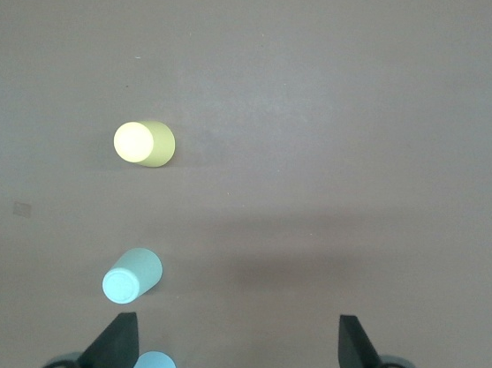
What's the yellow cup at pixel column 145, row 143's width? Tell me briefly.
0.063 m, roughly.
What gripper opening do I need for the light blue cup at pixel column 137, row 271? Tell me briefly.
Roughly 0.064 m.
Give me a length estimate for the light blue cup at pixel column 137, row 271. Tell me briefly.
About 0.100 m, I think.
